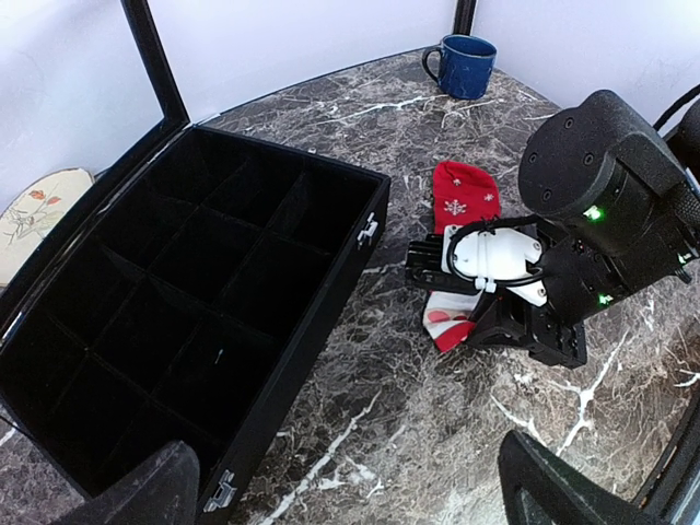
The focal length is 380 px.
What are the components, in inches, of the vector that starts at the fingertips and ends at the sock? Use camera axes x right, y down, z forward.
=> (5.7, -5.5, 12.8)
